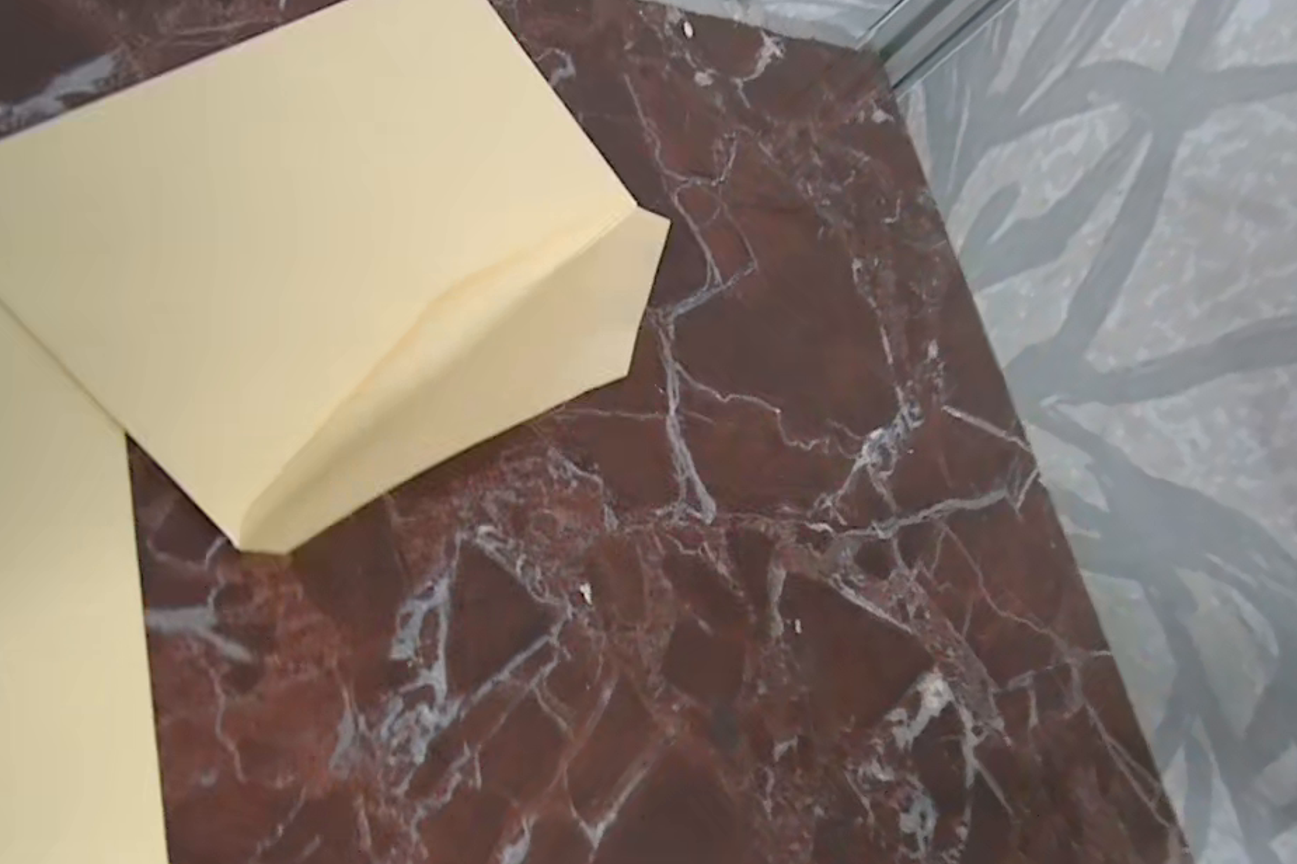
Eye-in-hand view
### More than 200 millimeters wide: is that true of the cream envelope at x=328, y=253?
No

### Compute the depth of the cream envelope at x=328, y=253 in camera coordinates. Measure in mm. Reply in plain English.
Measured from the camera, the cream envelope at x=328, y=253 is 297 millimeters away.

